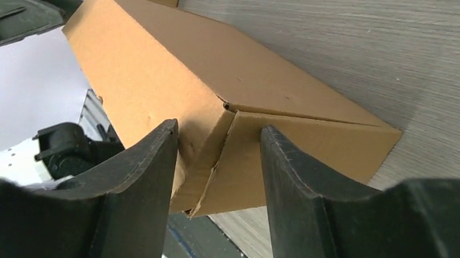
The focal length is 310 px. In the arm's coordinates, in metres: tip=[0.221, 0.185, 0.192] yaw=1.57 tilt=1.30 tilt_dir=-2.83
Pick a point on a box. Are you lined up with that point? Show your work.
Box: at (158, 61)
Where the gripper would land if it went straight down: (218, 126)
Gap right in the picture ≈ -0.046 m
Gap up in the picture ≈ 0.045 m
Picture right, in the arm's axes = (cos(yaw), sin(yaw)) = (cos(1.57), sin(1.57)) = (0.001, 1.000)
Picture up, in the arm's axes = (-sin(yaw), cos(yaw)) = (-1.000, 0.001)
Move = gap right × picture right + gap up × picture up = -0.046 × (0.001, 1.000) + 0.045 × (-1.000, 0.001) = (-0.045, -0.046) m
Target = tip + move = (0.221, 0.185) + (-0.045, -0.046) = (0.176, 0.139) m
Distance to move = √((-0.045)² + (-0.046)²) = 0.064 m
Lined up (within 0.02 m)? 0.064 ≥ 0.02, so no
